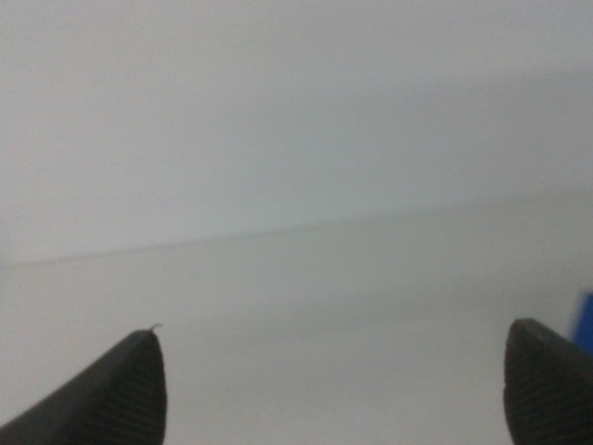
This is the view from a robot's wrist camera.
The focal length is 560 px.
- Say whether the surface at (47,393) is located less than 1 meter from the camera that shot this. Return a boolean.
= True
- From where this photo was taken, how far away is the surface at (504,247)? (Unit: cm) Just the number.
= 63.9
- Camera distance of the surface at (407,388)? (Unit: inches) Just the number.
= 19.4
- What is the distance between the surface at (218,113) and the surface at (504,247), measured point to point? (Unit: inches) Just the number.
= 14.1
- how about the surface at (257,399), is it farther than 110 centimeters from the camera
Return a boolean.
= False
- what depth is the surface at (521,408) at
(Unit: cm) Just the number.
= 10.8
